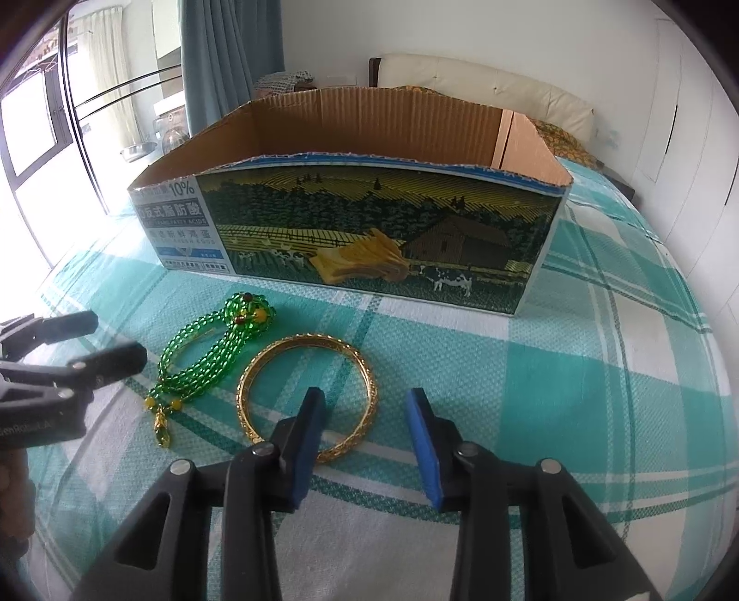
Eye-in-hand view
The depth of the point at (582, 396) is 5 in.
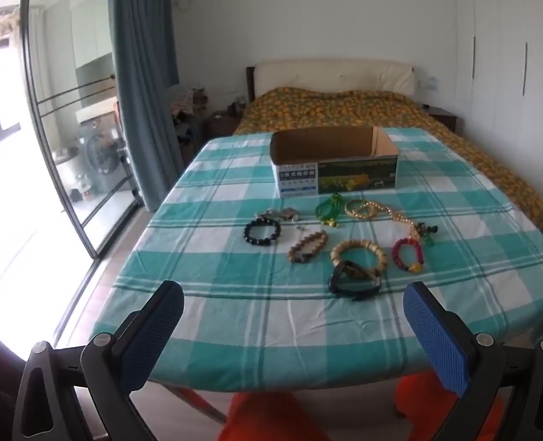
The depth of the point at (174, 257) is 18 in.
